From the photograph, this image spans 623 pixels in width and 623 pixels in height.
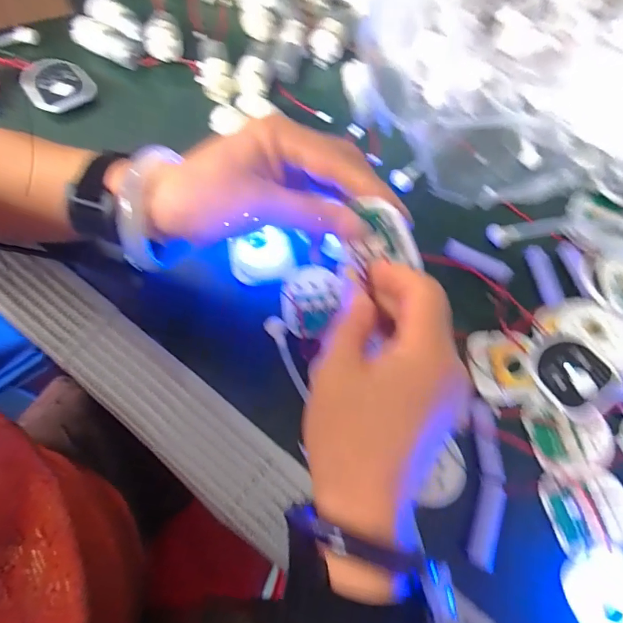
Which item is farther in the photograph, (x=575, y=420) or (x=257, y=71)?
(x=257, y=71)

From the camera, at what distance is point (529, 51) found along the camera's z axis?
17.05 inches

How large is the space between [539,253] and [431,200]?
0.105 meters

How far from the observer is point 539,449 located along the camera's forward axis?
1.019ft

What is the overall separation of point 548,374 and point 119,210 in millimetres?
309

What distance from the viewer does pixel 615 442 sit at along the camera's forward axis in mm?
318

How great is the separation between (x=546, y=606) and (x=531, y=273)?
0.769ft

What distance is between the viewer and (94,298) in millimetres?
343

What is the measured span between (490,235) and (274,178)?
0.733 feet

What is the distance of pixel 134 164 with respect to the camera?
26.1cm

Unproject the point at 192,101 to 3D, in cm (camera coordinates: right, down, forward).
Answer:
(-12.3, -21.8, 46.8)

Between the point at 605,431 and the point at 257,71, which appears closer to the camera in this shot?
the point at 605,431

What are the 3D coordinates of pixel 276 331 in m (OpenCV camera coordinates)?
(-0.026, 0.015, 0.336)

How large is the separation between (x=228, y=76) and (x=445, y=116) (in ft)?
0.668

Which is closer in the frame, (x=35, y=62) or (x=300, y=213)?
(x=300, y=213)

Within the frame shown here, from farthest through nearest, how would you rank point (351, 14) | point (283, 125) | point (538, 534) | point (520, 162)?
point (351, 14) > point (520, 162) > point (538, 534) > point (283, 125)

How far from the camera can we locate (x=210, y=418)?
0.313 meters

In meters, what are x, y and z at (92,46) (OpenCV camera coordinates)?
(-0.216, -0.261, 0.446)

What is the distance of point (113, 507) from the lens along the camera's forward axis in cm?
40.7

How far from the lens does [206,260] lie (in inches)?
13.91

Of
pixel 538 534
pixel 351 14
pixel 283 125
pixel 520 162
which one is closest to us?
pixel 283 125

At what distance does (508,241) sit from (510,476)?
0.189 meters

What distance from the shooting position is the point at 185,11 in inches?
20.25
